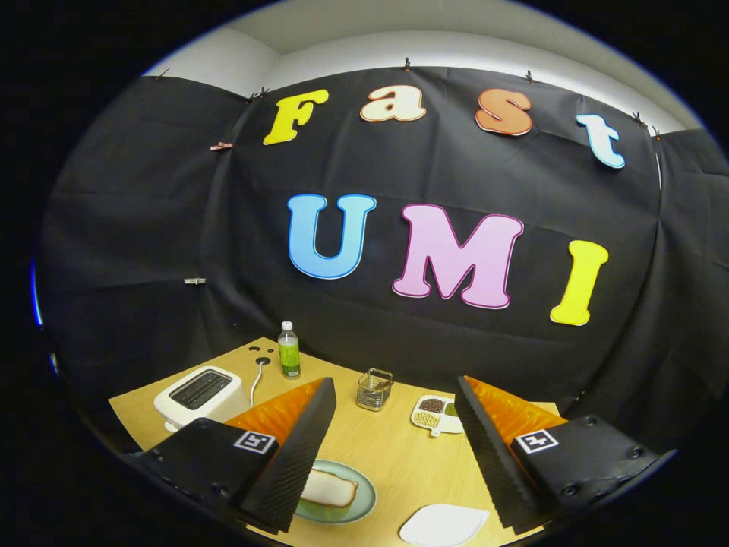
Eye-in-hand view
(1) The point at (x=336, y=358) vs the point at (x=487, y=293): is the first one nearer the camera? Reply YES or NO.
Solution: NO
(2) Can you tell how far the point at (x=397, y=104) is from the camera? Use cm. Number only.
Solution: 67.4
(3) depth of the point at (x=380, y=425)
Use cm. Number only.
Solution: 51.3
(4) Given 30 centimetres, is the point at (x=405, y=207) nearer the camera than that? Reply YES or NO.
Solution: NO
